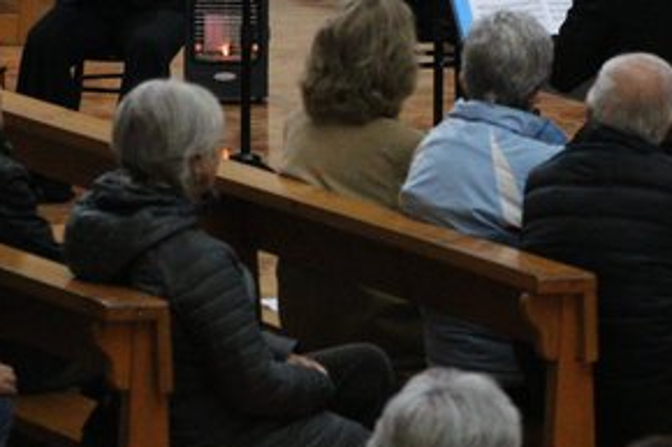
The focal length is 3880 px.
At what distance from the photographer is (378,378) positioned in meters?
6.61

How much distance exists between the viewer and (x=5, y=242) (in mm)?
6674

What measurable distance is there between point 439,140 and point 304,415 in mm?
785

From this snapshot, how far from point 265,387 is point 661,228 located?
0.71 meters

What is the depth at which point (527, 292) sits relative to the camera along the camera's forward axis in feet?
19.6

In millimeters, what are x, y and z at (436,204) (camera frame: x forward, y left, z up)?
(6561, -170, 31)

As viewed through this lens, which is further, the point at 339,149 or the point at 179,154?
the point at 339,149

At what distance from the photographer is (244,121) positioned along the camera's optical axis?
1105 cm

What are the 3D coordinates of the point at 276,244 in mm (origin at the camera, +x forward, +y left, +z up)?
(6926, 105, -37)

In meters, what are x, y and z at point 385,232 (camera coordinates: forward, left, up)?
(6.34, -0.08, -0.02)

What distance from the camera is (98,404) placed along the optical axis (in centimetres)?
626

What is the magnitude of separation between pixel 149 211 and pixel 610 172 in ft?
2.58

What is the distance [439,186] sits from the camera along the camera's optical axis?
658 cm

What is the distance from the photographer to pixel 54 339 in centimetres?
596

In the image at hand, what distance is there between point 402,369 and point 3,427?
4.08 feet

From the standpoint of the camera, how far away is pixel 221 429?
19.8 ft

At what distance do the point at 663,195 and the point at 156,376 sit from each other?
0.92 metres

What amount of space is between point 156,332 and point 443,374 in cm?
122

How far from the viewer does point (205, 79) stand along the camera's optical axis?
13.3 m

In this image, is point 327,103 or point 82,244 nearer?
point 82,244

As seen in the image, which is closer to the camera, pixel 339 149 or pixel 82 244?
pixel 82 244
